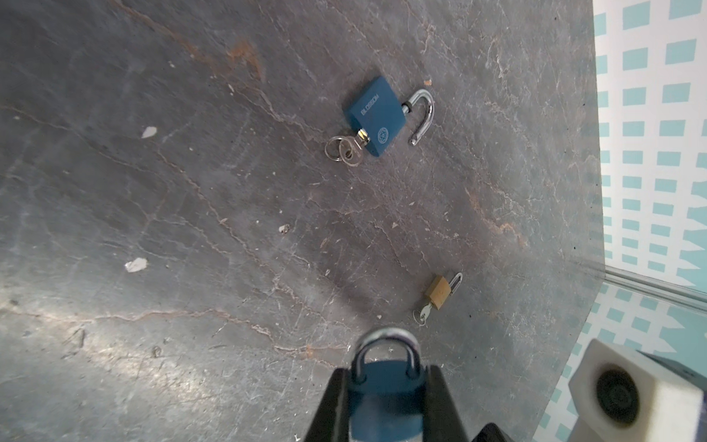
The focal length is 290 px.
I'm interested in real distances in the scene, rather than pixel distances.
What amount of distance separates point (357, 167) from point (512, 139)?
21.6cm

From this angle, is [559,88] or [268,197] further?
[559,88]

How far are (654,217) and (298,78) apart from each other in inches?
30.16

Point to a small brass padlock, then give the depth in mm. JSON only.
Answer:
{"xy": [439, 292], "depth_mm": 283}

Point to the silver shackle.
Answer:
[385, 342]

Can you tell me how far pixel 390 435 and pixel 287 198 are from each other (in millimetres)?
135

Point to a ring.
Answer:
(342,151)

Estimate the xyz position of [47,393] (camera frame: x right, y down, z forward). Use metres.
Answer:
(-0.135, 0.072, 0.146)

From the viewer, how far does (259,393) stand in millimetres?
204

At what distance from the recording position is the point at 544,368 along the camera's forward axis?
0.547 meters

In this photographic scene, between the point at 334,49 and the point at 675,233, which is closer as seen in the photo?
the point at 334,49

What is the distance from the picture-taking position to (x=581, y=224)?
1.689ft

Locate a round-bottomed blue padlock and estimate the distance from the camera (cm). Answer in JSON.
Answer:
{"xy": [385, 401], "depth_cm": 8.4}

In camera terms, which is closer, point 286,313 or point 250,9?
point 250,9

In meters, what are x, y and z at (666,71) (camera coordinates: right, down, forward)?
(0.471, -0.210, 0.394)

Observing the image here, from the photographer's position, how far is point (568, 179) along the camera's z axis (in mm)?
436

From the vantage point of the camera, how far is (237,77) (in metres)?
0.161

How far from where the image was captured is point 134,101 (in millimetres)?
141

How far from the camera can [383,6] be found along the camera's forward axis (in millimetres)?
199

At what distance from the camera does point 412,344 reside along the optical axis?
0.298 feet

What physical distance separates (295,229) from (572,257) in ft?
1.829
